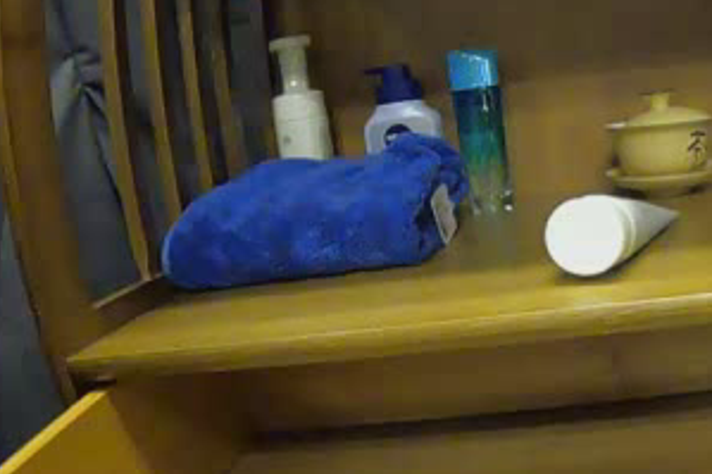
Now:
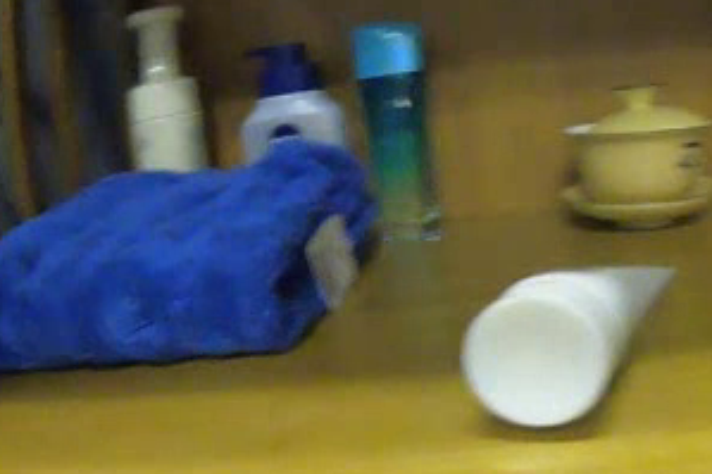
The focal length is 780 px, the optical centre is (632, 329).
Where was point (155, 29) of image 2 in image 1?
[290, 53]
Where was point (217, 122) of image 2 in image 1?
[341, 125]
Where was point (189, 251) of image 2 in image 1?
[354, 198]
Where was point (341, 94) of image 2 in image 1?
[437, 102]
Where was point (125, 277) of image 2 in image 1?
[310, 215]
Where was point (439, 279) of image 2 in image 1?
[511, 237]
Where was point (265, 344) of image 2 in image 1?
[406, 258]
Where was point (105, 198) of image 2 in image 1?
[269, 174]
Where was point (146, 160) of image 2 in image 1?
[288, 152]
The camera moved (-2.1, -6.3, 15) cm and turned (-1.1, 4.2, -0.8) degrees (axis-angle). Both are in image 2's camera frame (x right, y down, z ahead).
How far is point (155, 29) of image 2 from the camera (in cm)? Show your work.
In image 1: (290, 53)
Lens distortion: too large to triangulate
Depth ≈ 38.6 cm
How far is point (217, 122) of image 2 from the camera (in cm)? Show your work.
In image 1: (341, 125)
Lens distortion: too large to triangulate
Depth ≈ 45.4 cm
